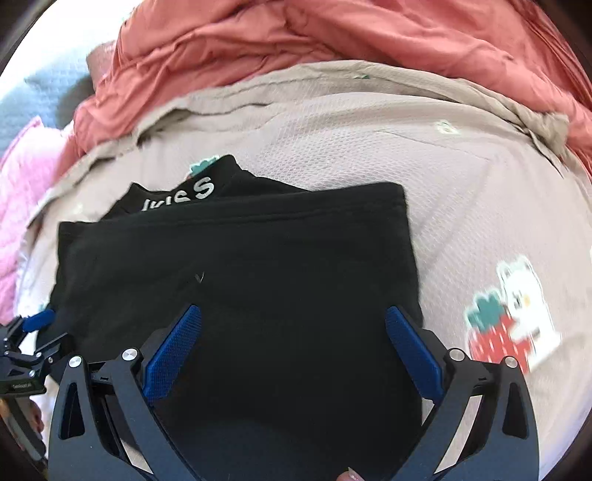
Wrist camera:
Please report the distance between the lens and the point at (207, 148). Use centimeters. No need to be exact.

about 25 centimeters

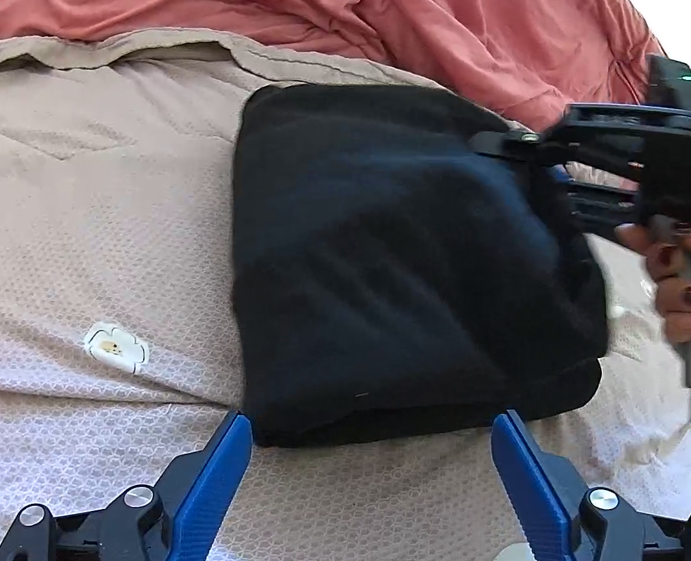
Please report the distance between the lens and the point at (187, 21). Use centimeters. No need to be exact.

about 38 centimeters

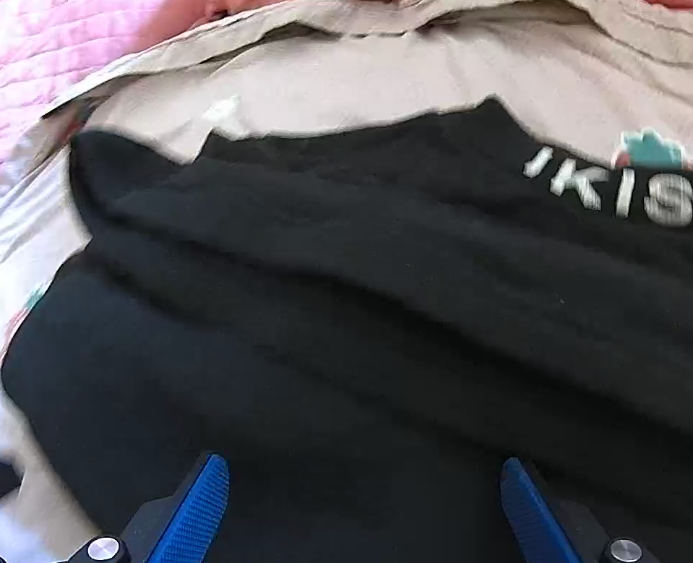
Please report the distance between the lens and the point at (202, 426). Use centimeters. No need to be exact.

about 12 centimeters

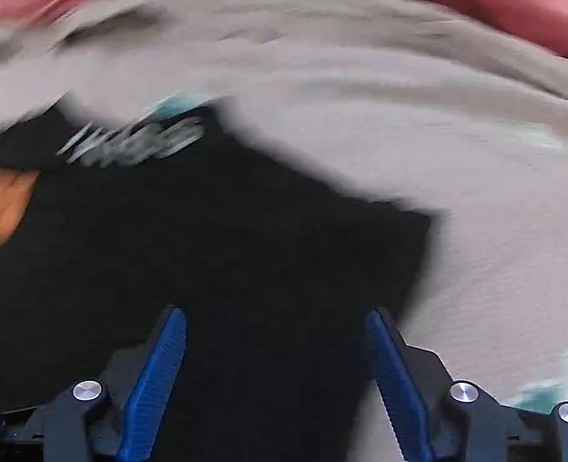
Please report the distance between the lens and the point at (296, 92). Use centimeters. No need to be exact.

about 27 centimeters

